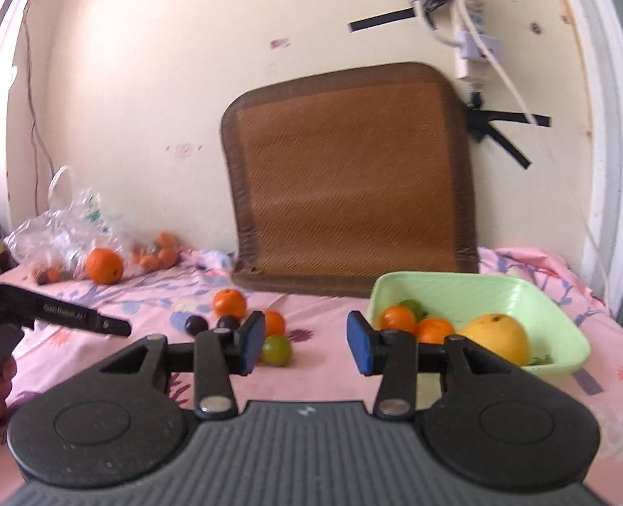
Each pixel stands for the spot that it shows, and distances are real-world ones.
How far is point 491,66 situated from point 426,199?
237 mm

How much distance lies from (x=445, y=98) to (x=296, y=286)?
0.348 m

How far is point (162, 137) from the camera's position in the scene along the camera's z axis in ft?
1.658

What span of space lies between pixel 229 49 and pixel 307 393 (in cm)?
52.9

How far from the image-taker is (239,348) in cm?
9.3

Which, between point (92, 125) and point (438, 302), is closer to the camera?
point (438, 302)

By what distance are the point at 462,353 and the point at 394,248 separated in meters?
0.374

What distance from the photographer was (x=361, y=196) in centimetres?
43.4

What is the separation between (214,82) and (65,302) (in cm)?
44.4

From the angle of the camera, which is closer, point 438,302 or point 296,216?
point 438,302

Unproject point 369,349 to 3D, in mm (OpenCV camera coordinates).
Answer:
(19, 32, 96)

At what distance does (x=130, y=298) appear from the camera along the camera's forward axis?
369mm

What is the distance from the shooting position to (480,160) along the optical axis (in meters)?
0.395

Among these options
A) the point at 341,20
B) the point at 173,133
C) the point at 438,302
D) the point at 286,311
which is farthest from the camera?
the point at 173,133

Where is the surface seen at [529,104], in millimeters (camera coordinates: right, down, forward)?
(353, -235, 346)

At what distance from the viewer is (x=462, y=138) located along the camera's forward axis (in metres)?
0.376

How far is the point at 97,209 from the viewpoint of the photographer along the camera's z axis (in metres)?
0.482

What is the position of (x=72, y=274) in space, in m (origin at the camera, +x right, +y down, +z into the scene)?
(-0.435, 0.042, 0.425)

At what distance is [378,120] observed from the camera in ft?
1.312

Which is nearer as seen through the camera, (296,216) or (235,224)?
(296,216)

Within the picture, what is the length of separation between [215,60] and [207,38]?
0.186 feet

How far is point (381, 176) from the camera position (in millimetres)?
420

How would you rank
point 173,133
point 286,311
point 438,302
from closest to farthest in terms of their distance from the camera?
point 438,302 → point 286,311 → point 173,133
